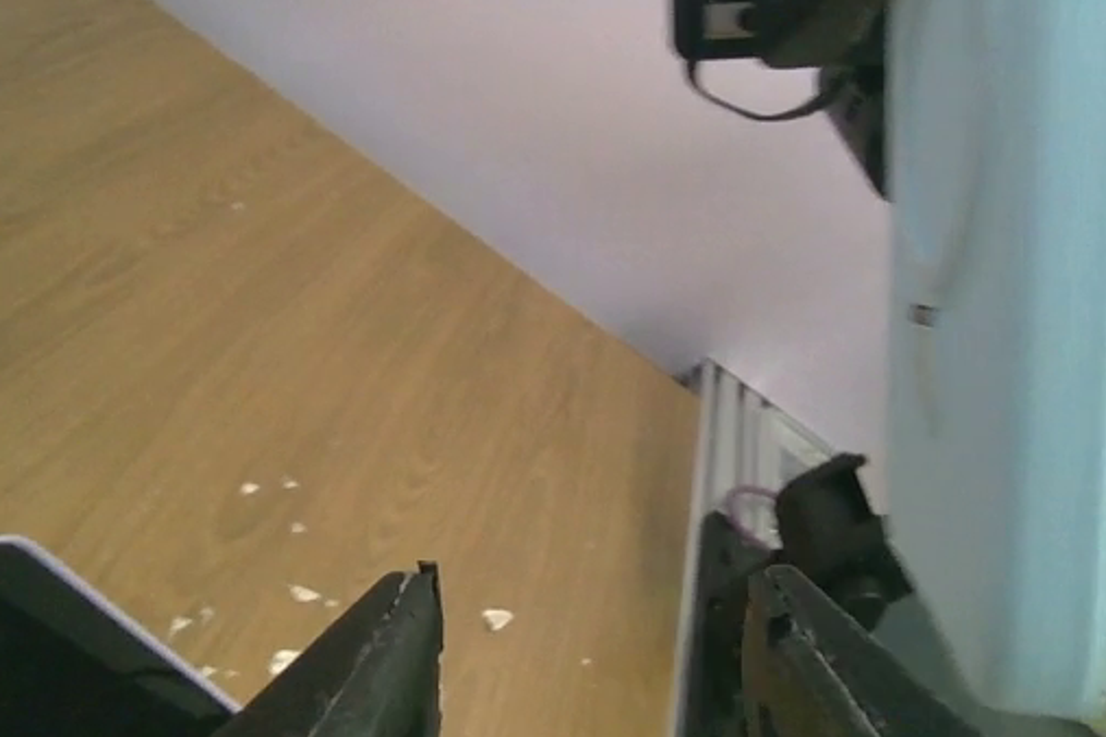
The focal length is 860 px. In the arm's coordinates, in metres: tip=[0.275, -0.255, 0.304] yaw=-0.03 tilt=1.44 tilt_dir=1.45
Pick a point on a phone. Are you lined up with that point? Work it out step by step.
Phone: at (42, 707)
Spot straight below the gripper: below the picture
Gap right in the picture ≈ -0.044 m
Gap up in the picture ≈ 0.111 m
Picture right, in the arm's axes = (cos(yaw), sin(yaw)) = (cos(-0.03), sin(-0.03)) = (1.000, -0.030)
Picture up, in the arm's axes = (-sin(yaw), cos(yaw)) = (0.030, 1.000)
Move = gap right × picture right + gap up × picture up = -0.044 × (1.000, -0.030) + 0.111 × (0.030, 1.000) = (-0.041, 0.112) m
Goal = tip + move = (0.275, -0.255) + (-0.041, 0.112) = (0.234, -0.143) m
Length of the move = √((-0.041)² + 0.112²) = 0.119 m
Lined up (within 0.02 m)? 0.119 ≥ 0.02, so no
